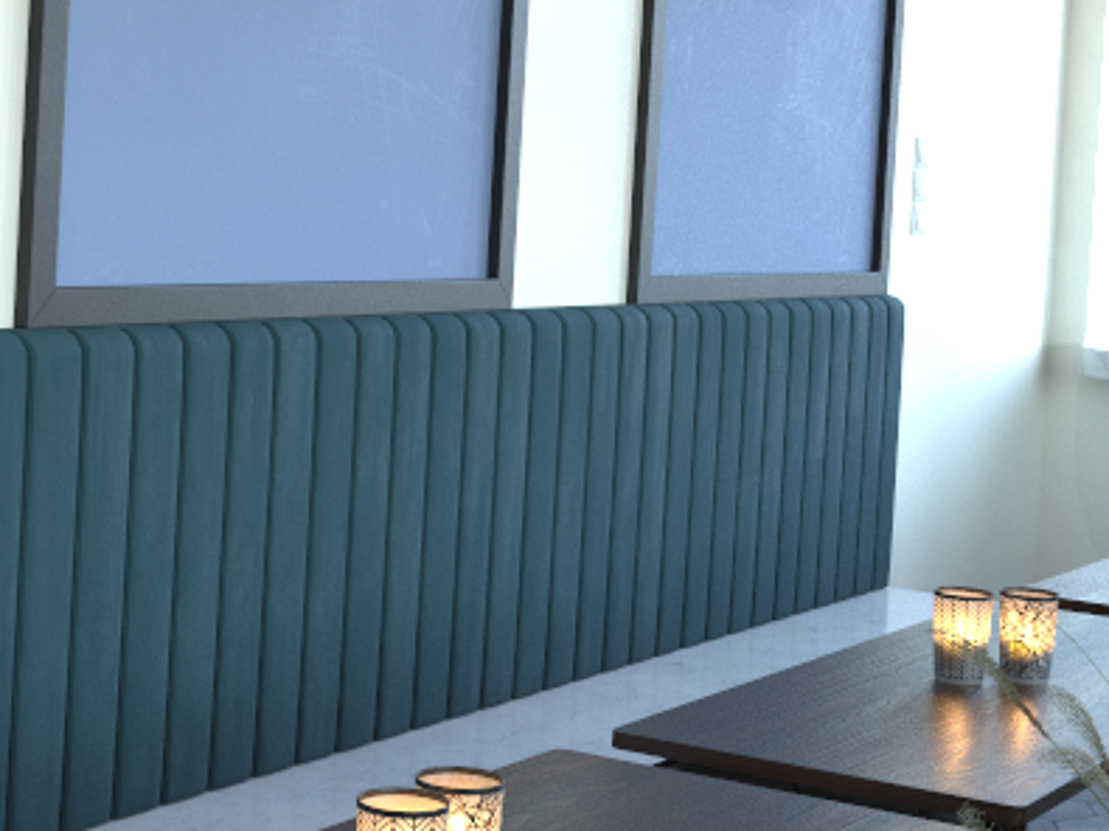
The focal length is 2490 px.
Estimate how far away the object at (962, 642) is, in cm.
331.3
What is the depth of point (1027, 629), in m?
3.301
